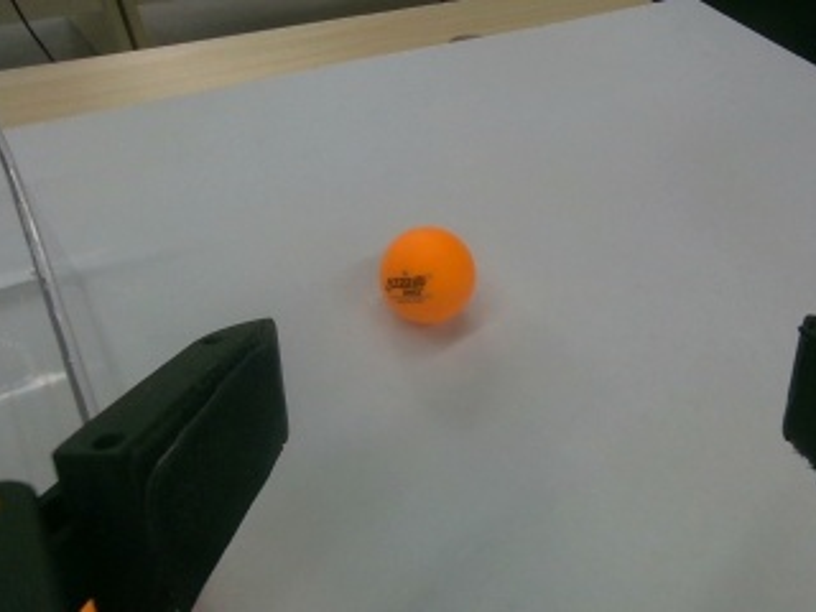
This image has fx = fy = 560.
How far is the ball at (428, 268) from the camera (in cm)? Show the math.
True size ≈ 3.9 cm
Edges: (428, 228), (428, 325)
Size in pixels = 325 − 228 = 97 px
Distance from the camera = focal length × true size / size in pixels = 560 × 3.9 / 97 = 22.5 cm
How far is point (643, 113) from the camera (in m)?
0.384
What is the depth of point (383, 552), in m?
0.180
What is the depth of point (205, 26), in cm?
130.5
